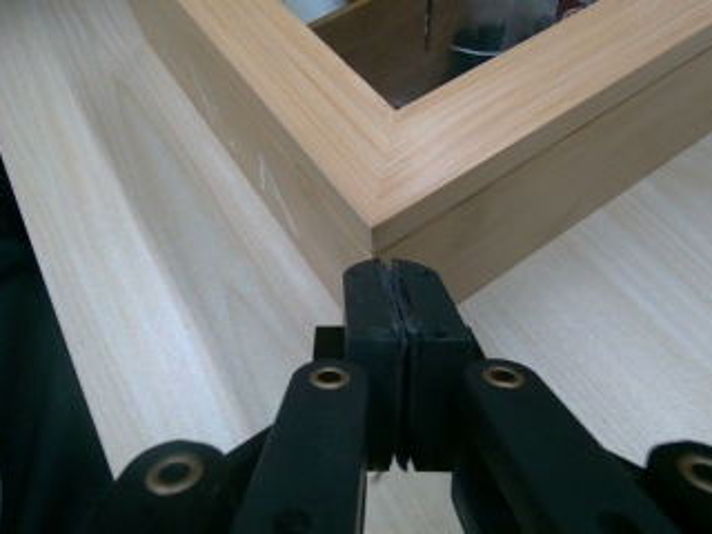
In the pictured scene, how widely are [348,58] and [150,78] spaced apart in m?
0.144

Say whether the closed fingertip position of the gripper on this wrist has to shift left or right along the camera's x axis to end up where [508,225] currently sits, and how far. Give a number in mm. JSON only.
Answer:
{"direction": "right", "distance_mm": 41}

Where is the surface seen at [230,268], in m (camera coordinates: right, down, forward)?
(-0.052, 0.000, 0.199)

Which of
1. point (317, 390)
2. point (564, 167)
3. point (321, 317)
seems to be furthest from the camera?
point (321, 317)

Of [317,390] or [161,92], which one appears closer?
[317,390]

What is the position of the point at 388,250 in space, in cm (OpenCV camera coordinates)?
(0.6, -0.3, 9.4)

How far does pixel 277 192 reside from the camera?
0.172 metres

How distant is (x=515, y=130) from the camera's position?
4.32 inches

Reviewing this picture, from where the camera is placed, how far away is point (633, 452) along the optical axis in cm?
15.7

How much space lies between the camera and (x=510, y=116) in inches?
4.40

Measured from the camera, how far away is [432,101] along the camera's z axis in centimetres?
11.6

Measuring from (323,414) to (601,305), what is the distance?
0.153m

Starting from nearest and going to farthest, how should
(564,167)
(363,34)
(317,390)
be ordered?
(317,390) → (564,167) → (363,34)

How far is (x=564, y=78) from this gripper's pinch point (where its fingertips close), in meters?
0.068

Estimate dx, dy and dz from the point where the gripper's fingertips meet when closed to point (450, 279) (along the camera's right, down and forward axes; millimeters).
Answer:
(24, -2, 44)

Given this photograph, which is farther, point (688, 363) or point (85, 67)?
point (85, 67)

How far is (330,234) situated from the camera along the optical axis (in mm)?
138

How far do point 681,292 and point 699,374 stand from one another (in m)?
0.031

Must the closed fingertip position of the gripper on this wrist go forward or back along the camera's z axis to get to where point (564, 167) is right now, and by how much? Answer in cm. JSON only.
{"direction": "forward", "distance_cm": 2.9}

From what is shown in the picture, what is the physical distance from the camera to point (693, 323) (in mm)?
176

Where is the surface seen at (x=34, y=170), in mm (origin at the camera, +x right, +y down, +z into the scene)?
(-158, -47, 232)

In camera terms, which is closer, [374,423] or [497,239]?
[374,423]

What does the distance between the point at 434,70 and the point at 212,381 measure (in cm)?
15.0

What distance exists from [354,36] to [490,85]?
0.066m

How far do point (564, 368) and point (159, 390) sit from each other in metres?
0.146

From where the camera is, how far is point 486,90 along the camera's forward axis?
116 millimetres

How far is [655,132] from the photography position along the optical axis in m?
0.169
